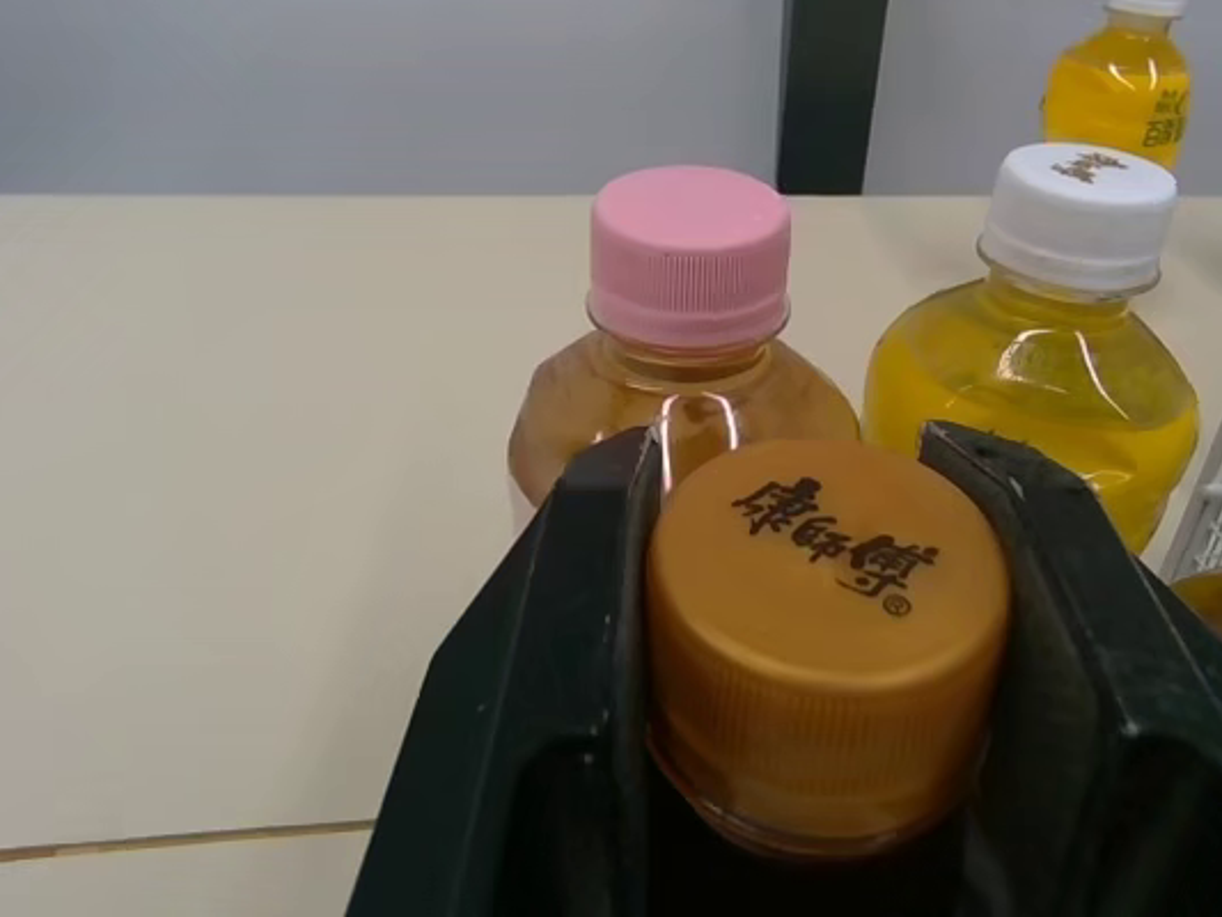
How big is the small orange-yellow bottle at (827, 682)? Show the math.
Actual size ≈ 3.5 cm
Edge pixels: (827, 443), (827, 858)
Apparent size = 858 − 443 = 415 px
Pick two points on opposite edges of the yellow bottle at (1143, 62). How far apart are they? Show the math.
Actual size ≈ 4.9 cm
Edge pixels: (1072, 46), (1188, 72)
Apparent size = √((1188 − 1072)² + (72 − 46)²) = 119 px
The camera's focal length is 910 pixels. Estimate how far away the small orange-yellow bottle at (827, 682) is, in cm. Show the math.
Distance = focal length × actual size ÷ apparent size = 910 × 3.5 ÷ 415 = 7.7 cm
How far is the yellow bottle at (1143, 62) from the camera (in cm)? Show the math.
Distance = focal length × actual size ÷ apparent size = 910 × 4.9 ÷ 119 = 37.5 cm
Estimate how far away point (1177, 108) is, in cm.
38.1
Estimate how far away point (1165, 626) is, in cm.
6.2
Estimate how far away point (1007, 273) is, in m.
0.156
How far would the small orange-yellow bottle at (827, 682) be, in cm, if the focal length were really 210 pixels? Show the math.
Distance = focal length × actual size ÷ apparent size = 210 × 3.5 ÷ 415 = 1.8 cm
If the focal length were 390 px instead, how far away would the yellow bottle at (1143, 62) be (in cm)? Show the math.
Distance = focal length × actual size ÷ apparent size = 390 × 4.9 ÷ 119 = 16.1 cm
